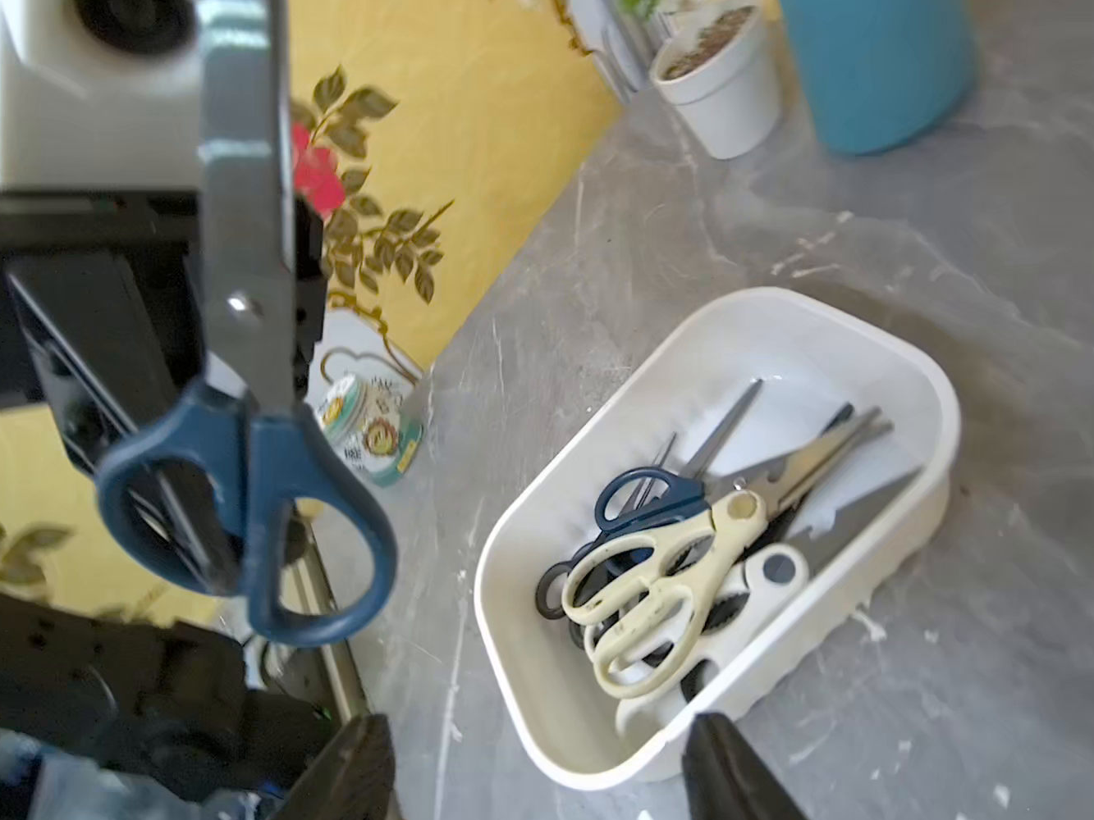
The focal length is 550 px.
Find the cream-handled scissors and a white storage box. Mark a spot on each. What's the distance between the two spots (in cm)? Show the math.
Cream-handled scissors: at (752, 494), depth ≈ 29.5 cm
White storage box: at (822, 357), depth ≈ 31.5 cm
Offset across the image ≈ 8.5 cm
Depth offset = 31.5 - 29.5 = 2.0 cm
Distance = √(offset across the image² + depth offset²) = √(8.5² + 2.0²) = 8.7 cm
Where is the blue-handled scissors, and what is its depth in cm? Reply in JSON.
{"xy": [237, 426], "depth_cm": 10.0}
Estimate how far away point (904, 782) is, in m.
0.222
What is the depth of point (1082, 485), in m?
0.235
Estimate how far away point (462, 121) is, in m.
0.615
